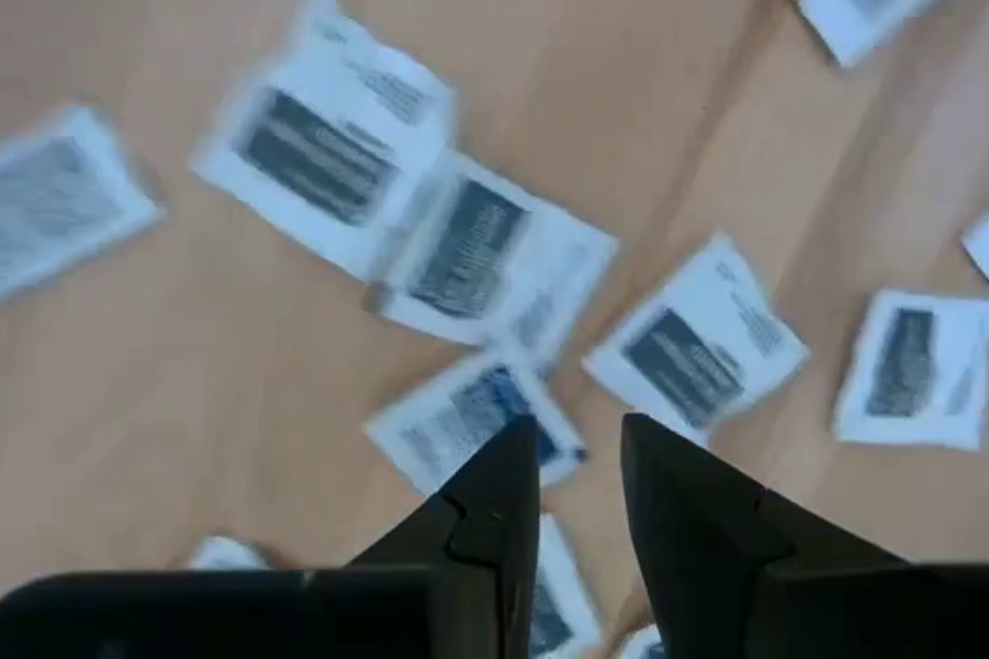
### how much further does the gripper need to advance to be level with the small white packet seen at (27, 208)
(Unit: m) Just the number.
0.051

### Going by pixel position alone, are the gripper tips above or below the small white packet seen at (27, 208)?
below

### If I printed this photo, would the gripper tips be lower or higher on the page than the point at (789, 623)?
higher

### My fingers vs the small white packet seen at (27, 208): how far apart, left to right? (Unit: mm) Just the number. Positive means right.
-132

